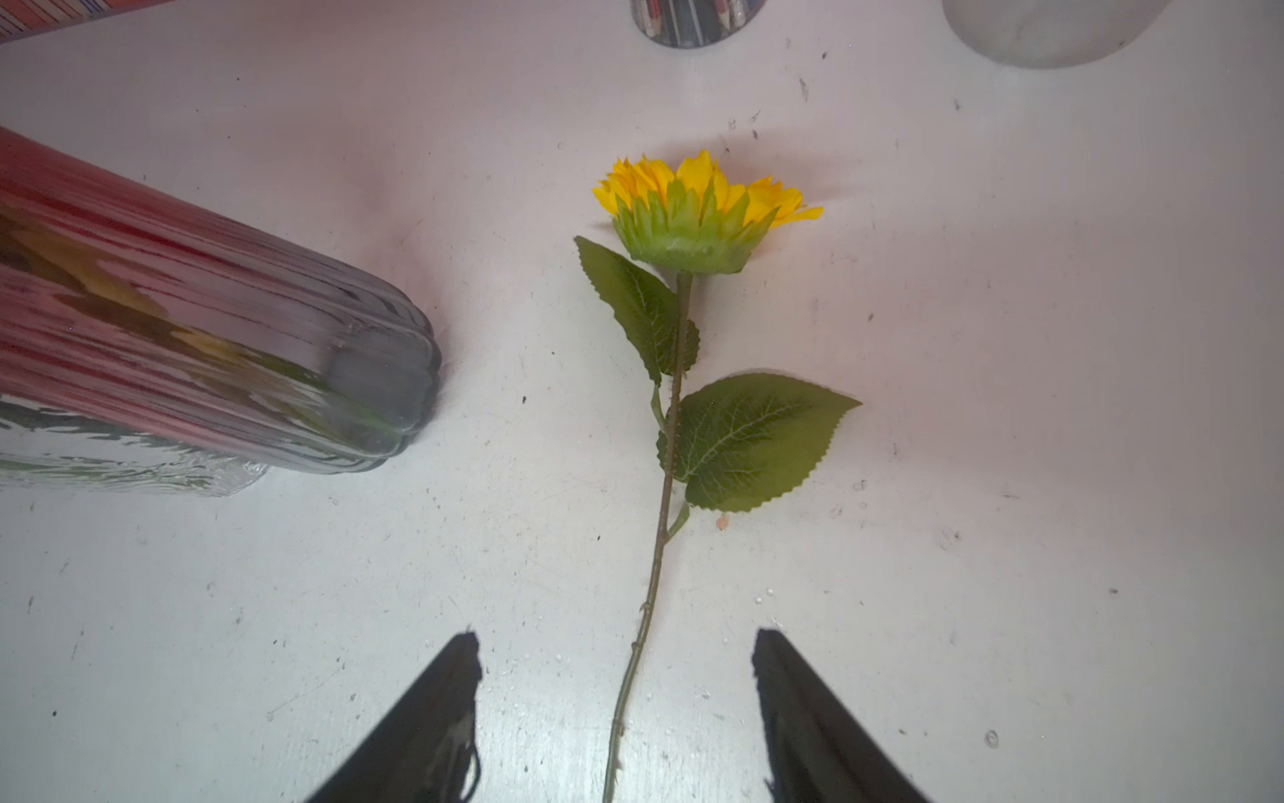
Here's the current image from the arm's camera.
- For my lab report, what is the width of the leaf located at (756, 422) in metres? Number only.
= 0.066
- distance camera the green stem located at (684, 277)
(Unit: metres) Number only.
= 0.221
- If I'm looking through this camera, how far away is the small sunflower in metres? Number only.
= 0.185
